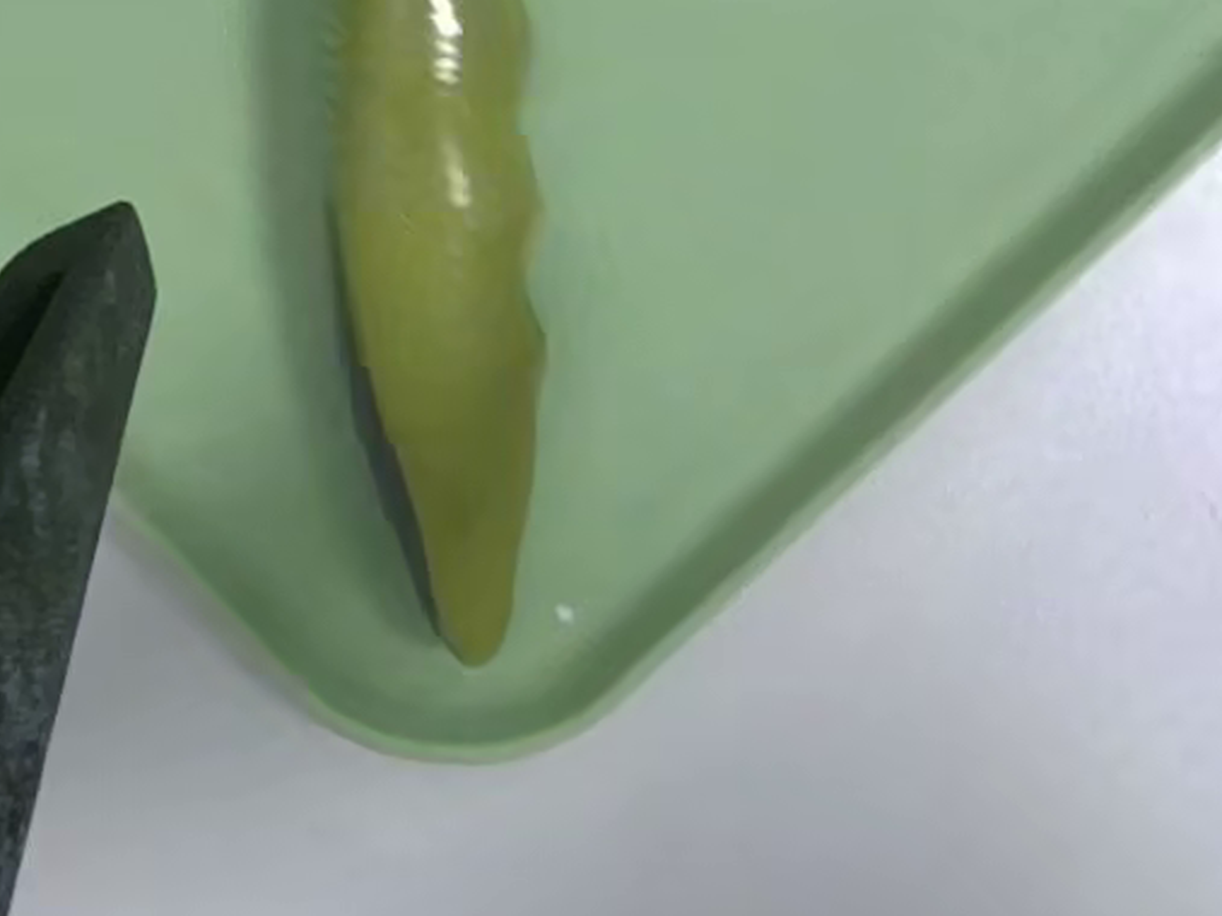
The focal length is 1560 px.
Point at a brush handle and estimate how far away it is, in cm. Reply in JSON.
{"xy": [430, 167], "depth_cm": 20.8}
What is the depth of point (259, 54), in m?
0.234
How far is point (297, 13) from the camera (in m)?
0.234
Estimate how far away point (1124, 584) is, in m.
0.251
